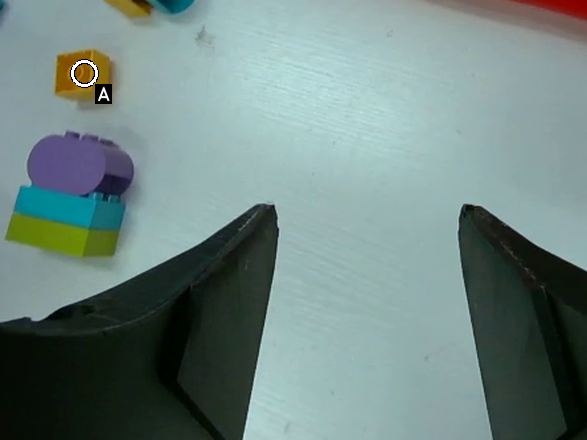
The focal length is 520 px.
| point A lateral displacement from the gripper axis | 8.2 inches left |
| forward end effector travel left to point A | 8.0 inches |
